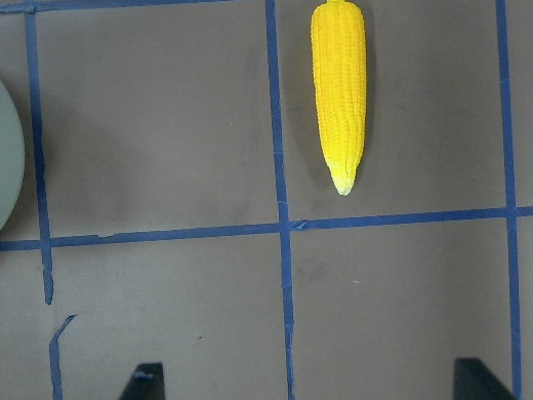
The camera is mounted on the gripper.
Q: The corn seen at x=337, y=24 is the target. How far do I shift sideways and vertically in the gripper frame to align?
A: right 0.047 m, up 0.191 m
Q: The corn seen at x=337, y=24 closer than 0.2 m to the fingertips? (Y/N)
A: N
